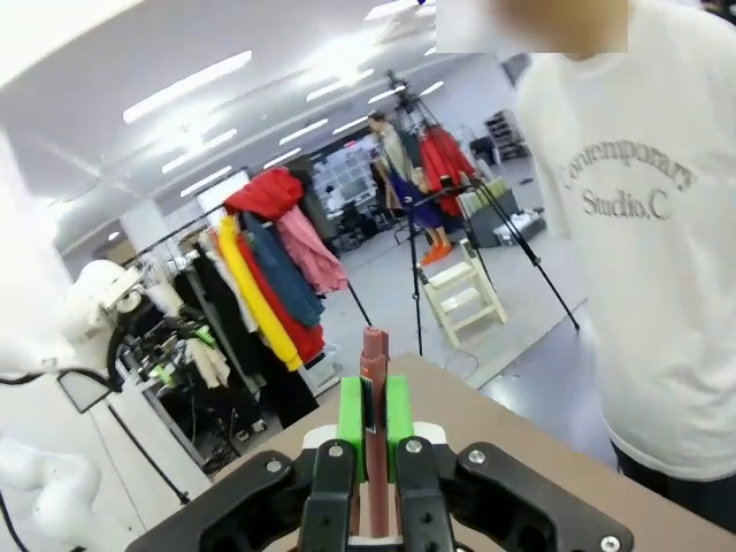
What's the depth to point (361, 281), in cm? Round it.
527 centimeters
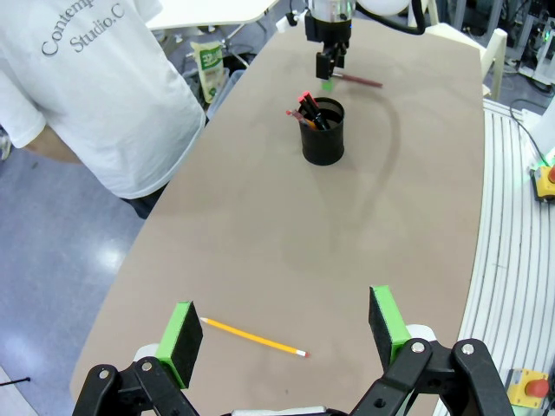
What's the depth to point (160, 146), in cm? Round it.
74 centimeters
